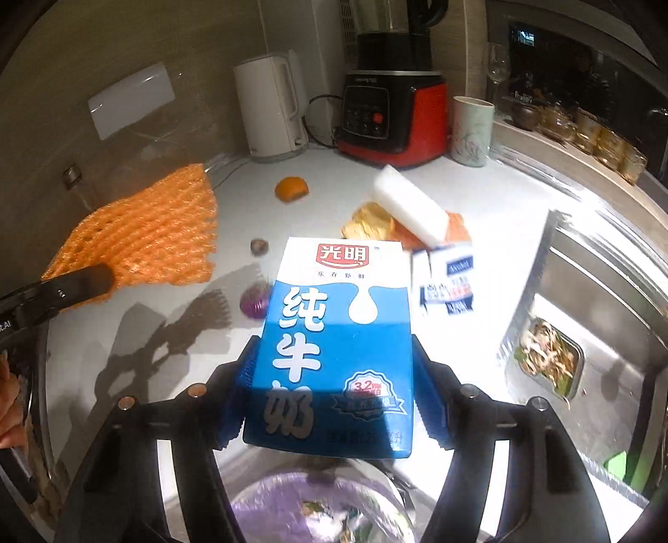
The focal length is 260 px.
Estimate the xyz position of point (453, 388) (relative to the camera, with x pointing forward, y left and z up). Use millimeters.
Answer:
(74, -40, -39)

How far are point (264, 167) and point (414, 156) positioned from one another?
32.4 cm

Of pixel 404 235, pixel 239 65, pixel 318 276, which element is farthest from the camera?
pixel 239 65

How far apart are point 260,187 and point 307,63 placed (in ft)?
1.041

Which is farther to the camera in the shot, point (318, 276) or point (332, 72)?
point (332, 72)

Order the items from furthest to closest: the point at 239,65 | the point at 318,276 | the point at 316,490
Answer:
the point at 239,65, the point at 316,490, the point at 318,276

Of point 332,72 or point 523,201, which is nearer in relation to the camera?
point 523,201

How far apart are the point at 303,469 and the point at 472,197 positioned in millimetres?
435

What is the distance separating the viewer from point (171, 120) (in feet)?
1.428

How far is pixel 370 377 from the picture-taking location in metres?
0.091

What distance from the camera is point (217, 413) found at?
0.064 m

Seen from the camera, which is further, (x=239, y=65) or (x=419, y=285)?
(x=239, y=65)

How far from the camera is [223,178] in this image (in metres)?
0.534

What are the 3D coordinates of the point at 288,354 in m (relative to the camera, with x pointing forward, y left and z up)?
(0.099, 0.018, -0.033)

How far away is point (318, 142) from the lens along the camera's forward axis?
555 millimetres

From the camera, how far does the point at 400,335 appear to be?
0.103 m

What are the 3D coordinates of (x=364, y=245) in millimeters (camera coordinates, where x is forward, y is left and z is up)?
(134, -16, 14)

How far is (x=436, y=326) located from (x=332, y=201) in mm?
255

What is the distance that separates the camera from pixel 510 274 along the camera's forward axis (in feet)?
0.863

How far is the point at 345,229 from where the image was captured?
0.309 meters

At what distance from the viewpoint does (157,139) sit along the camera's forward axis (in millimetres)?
433

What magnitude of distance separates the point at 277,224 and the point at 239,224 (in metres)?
0.070

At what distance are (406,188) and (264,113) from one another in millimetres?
388
